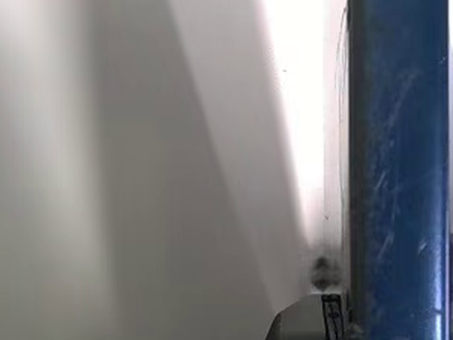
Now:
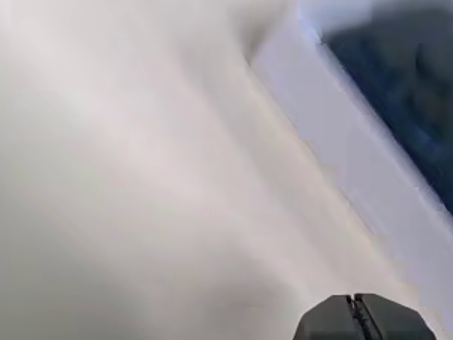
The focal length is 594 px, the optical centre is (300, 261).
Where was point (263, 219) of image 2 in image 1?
out of view
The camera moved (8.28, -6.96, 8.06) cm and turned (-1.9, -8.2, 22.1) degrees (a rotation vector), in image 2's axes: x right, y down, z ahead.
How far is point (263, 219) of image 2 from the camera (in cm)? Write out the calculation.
Match in image 1: out of view, so can't triangulate
Estimated depth ≈ 13.1 cm
